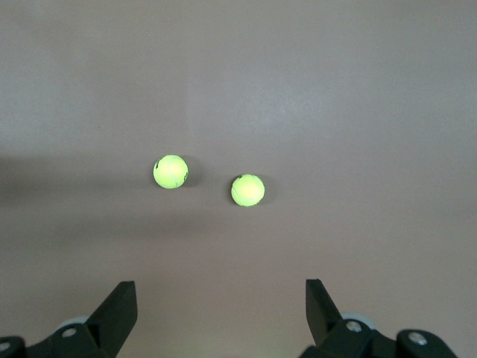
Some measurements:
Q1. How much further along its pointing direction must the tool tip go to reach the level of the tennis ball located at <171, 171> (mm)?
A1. 391 millimeters.

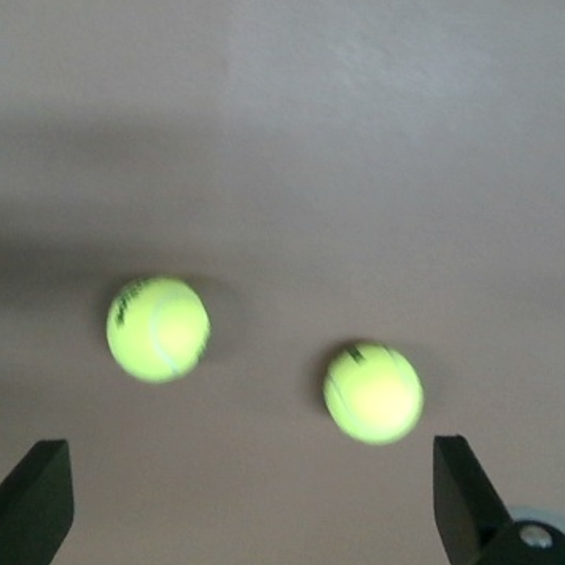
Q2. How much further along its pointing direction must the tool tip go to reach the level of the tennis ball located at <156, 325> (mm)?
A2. 219 millimeters.

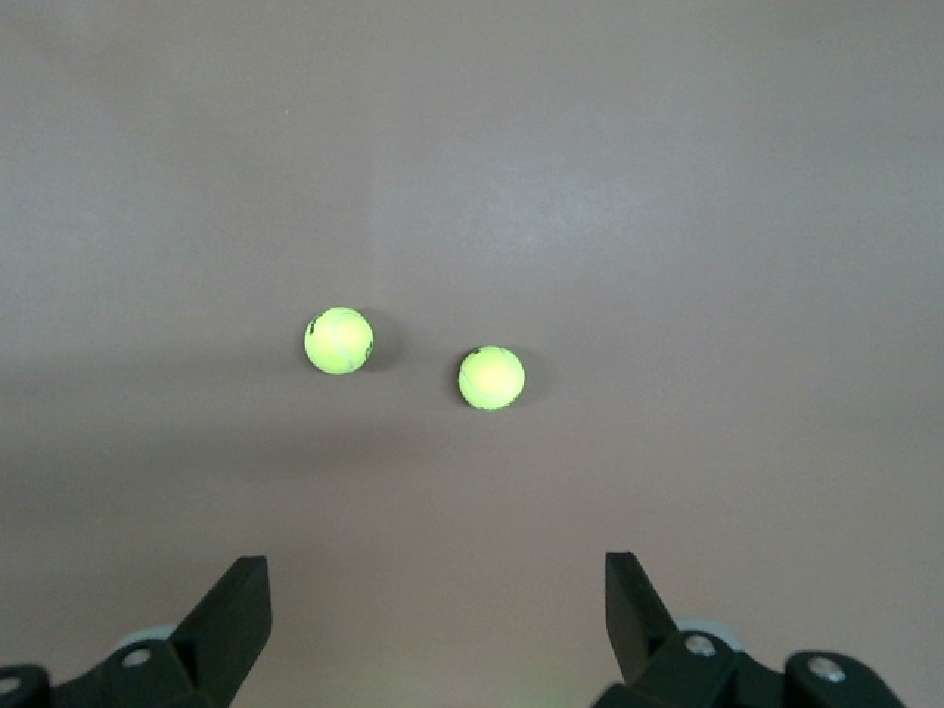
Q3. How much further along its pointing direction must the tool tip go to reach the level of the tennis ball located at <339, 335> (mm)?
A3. 392 millimeters.

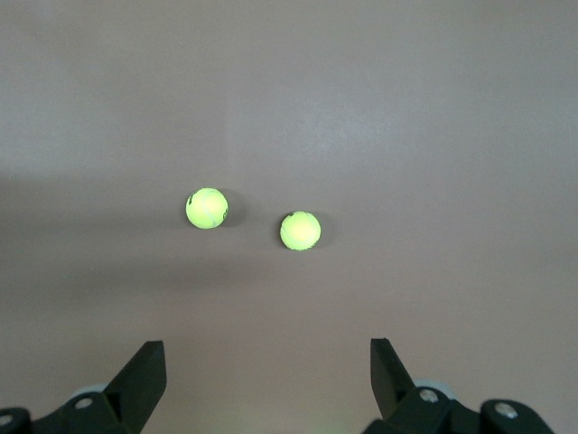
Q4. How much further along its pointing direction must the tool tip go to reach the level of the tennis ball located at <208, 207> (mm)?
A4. 392 millimeters.

